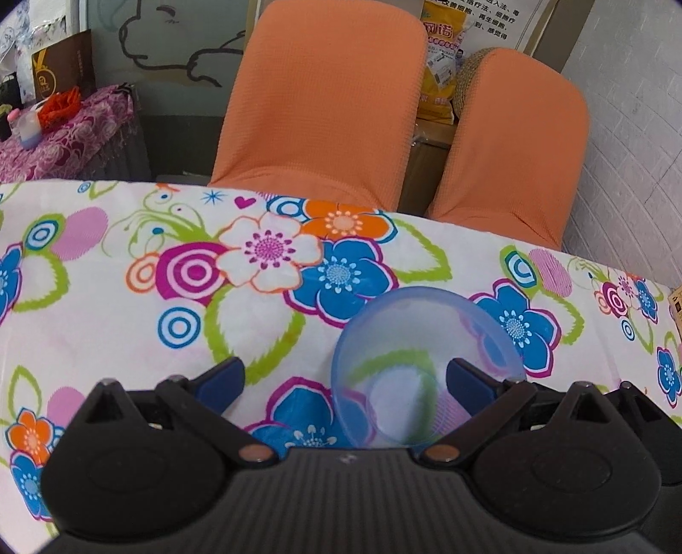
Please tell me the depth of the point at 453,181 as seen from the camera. Approximately 25.3 inches
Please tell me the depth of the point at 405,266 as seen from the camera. Approximately 9.0 inches
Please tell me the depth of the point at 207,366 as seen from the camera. Approximately 6.2 inches
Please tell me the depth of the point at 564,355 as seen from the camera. Approximately 8.4 inches
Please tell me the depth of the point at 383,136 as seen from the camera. Approximately 22.1 inches
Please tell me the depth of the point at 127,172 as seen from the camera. Approximately 39.1 inches
